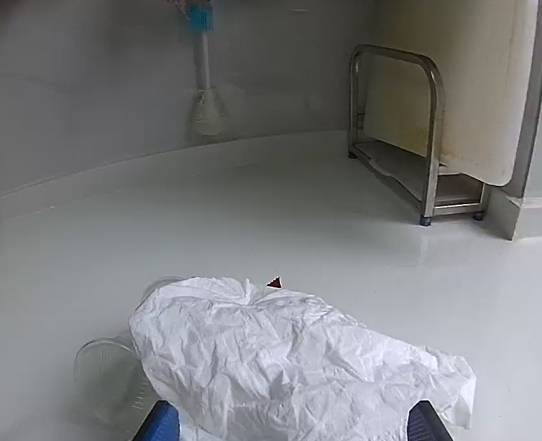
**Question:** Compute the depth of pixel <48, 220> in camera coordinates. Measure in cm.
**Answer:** 48.6

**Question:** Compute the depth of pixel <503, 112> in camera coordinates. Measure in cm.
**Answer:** 27.1

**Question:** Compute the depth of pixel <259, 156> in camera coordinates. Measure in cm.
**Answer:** 55.7

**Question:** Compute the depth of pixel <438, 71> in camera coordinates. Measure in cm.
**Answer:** 32.8

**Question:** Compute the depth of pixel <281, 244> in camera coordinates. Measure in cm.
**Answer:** 37.1

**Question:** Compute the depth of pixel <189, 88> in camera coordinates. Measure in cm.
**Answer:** 50.6

